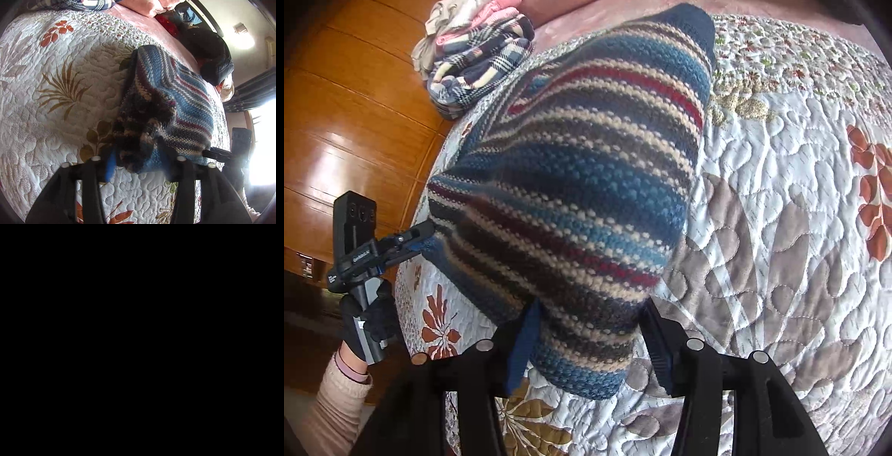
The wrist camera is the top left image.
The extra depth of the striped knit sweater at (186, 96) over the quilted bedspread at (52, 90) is 3.1 in.
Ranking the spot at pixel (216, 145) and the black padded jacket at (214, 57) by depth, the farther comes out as the black padded jacket at (214, 57).
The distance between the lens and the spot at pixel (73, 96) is 5.3 in.
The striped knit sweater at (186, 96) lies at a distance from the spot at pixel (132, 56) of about 6.0 in.
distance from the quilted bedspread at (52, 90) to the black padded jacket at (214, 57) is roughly 32.5 in
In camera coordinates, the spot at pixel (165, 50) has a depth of 13.8 in.
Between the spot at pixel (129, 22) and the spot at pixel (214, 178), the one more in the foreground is the spot at pixel (214, 178).
